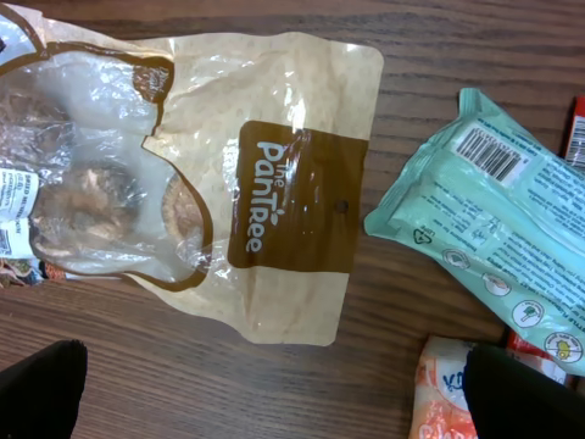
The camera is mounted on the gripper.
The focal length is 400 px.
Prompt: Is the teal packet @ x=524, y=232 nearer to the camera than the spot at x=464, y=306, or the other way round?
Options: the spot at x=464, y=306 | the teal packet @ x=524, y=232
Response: the teal packet @ x=524, y=232

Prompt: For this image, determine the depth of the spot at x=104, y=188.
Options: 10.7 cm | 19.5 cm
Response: 19.5 cm

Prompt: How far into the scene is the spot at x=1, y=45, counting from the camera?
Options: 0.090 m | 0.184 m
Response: 0.184 m

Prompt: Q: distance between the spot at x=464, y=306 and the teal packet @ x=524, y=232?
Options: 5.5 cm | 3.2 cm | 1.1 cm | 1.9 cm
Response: 5.5 cm

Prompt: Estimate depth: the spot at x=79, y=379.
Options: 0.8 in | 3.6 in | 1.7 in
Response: 3.6 in

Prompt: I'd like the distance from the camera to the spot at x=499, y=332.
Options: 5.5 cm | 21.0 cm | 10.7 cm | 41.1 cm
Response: 21.0 cm

